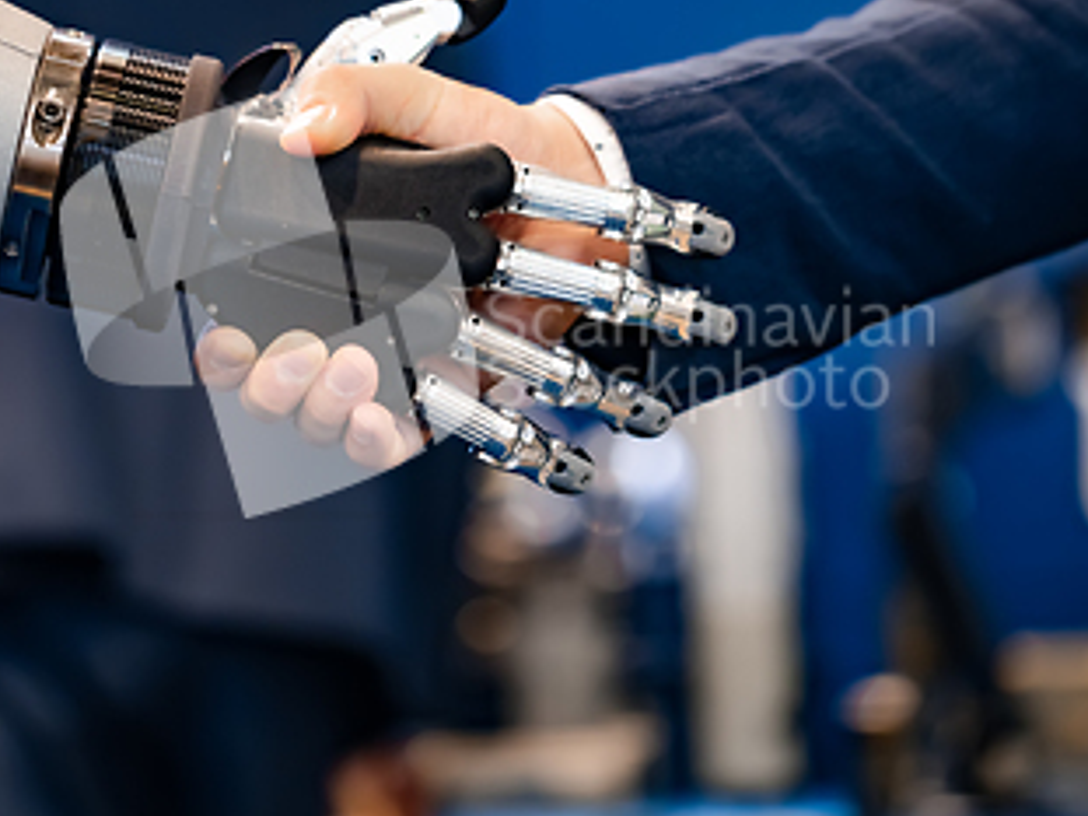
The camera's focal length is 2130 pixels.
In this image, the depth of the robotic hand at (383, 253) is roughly 73.5 cm.
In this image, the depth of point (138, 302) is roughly 73.9 cm.
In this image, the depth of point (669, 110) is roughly 85.3 cm.
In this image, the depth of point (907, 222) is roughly 88.7 cm.
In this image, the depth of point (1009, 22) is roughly 90.8 cm.
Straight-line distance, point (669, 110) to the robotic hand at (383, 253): 17.2 cm.
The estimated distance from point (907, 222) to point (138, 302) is 33.3 cm.
